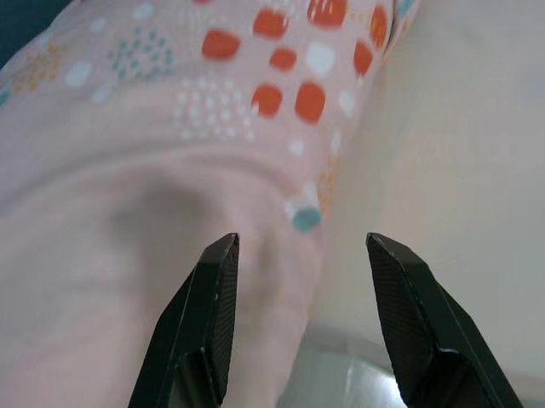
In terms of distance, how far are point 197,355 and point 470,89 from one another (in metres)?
0.437

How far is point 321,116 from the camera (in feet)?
0.899

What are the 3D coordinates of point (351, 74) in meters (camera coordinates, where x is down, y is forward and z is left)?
(-0.108, 0.296, -0.067)

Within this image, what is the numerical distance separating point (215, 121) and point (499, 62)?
360 millimetres

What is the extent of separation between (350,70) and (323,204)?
0.120 meters

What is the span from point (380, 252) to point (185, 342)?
5.9 cm

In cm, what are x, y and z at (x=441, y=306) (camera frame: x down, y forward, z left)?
(2.4, 7.7, -3.8)

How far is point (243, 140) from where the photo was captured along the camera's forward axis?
9.54 inches

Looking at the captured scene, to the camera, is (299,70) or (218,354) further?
(299,70)

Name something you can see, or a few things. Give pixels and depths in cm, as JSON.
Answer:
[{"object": "cream sheet", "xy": [460, 153], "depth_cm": 36.8}]

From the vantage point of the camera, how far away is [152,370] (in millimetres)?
67

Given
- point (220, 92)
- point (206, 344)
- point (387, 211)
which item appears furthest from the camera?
point (387, 211)

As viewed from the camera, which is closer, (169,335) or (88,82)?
(169,335)

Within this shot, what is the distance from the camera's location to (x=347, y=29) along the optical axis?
11.75 inches

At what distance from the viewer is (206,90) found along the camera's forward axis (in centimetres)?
26.2

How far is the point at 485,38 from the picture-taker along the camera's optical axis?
1.374 ft

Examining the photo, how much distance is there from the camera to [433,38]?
422 millimetres

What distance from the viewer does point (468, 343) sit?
0.069 meters
